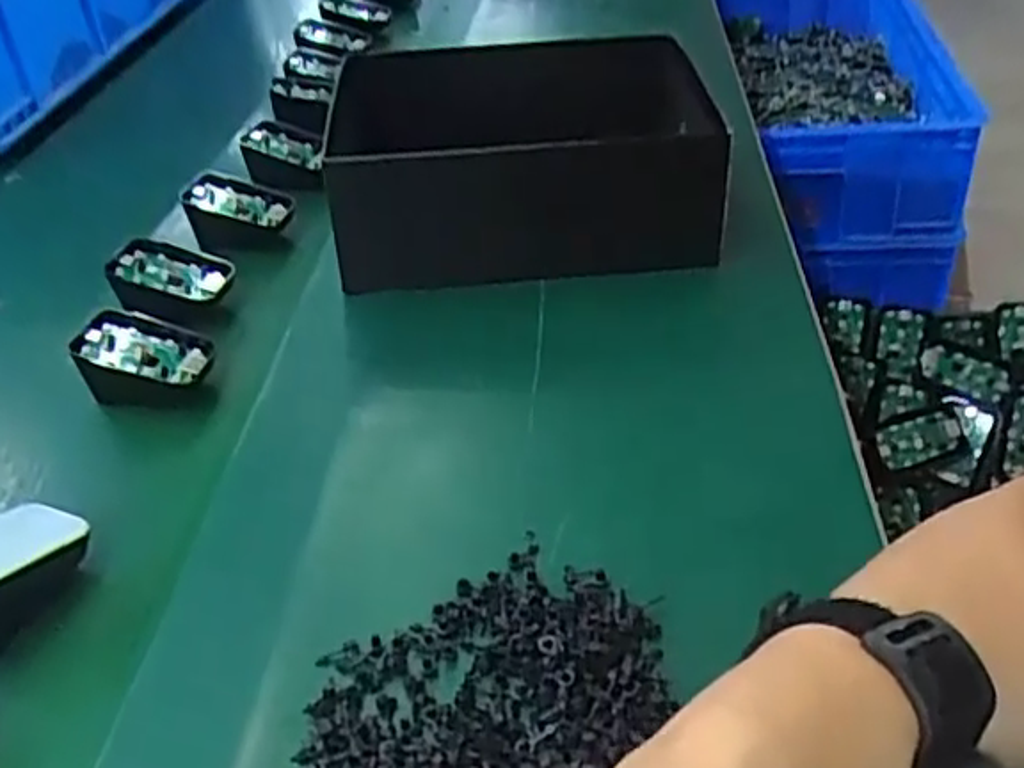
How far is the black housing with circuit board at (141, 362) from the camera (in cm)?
54.5
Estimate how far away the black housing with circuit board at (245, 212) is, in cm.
67.7
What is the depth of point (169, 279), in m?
0.593
